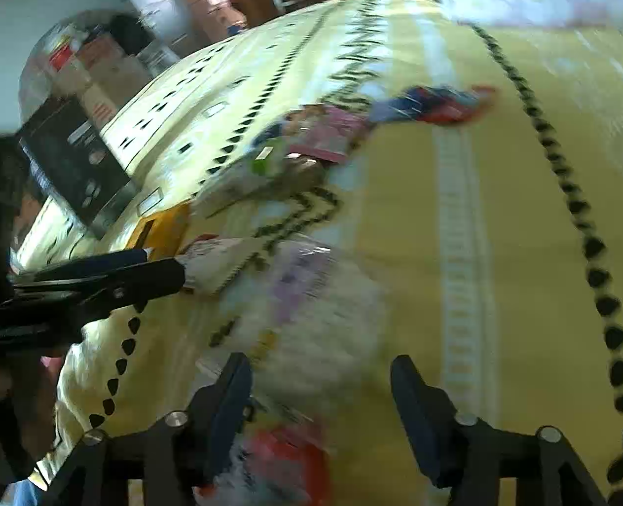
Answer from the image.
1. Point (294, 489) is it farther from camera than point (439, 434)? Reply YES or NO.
YES
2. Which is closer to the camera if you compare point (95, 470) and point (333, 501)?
point (95, 470)
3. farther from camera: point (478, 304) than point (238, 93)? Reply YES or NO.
NO
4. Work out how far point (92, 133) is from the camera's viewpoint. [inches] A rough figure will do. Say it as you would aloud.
eleven inches
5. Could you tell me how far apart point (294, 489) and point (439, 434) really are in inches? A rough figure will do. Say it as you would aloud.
three inches
